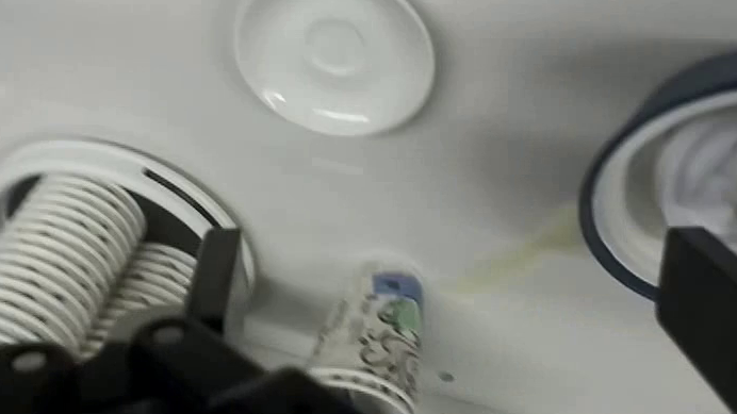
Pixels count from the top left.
sensor-to-bowl located at 735,72 distance (inches) = 14.6
sensor-to-spot at pixel 187,371 distance (inches) = 4.2
sensor-to-spot at pixel 276,49 distance (inches) = 18.5
sensor-to-spot at pixel 710,126 distance (inches) = 16.7
